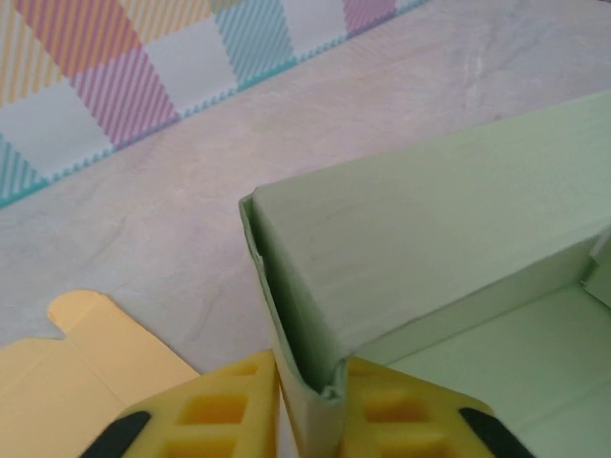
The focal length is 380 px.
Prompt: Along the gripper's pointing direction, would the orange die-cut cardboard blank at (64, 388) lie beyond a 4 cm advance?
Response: Yes.

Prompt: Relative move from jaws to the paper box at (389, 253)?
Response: Right: 2 cm, up: 3 cm, forward: 1 cm.

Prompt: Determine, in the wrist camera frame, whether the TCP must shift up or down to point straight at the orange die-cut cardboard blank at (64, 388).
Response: Down.

